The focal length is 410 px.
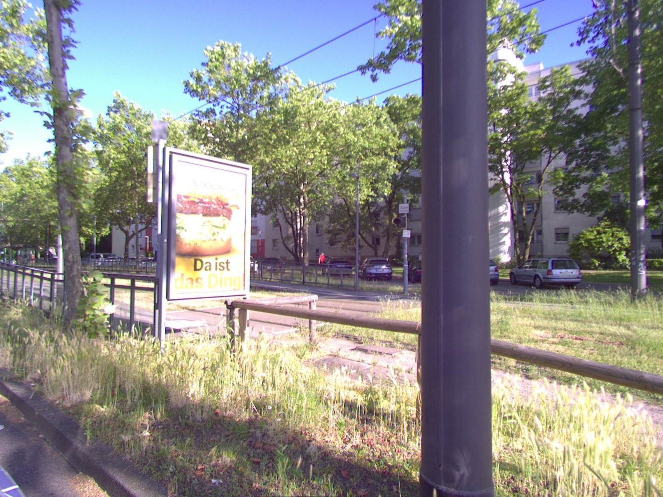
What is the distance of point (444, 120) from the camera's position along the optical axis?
6.59 ft

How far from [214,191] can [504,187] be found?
31.2 meters

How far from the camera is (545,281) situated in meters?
20.1

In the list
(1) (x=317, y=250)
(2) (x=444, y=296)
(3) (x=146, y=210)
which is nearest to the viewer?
(2) (x=444, y=296)

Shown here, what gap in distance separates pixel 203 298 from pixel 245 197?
162 centimetres

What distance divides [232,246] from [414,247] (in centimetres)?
4233

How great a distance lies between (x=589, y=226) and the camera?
38.2 metres

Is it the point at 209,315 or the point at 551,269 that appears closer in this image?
the point at 209,315

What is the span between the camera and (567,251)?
3909 cm

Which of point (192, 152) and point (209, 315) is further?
point (209, 315)

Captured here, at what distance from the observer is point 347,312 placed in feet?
33.9

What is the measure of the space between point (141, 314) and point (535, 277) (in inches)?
725

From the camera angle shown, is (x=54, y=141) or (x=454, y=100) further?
(x=54, y=141)

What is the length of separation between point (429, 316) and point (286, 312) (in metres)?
3.60

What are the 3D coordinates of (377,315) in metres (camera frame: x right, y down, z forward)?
(1.01, 1.46, 9.27)

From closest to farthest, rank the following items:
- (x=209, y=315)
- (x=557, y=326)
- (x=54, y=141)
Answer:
(x=54, y=141), (x=557, y=326), (x=209, y=315)

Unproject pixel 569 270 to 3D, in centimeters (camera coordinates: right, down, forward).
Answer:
(1083, 97, 1970)

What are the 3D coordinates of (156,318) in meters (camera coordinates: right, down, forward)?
(-3.84, 1.49, 8.82)

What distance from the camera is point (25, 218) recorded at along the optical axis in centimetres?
5297

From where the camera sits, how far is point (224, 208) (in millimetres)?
5814

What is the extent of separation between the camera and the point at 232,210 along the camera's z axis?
5.96 meters

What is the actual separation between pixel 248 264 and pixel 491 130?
4.71 meters

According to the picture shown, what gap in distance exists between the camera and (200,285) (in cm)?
551
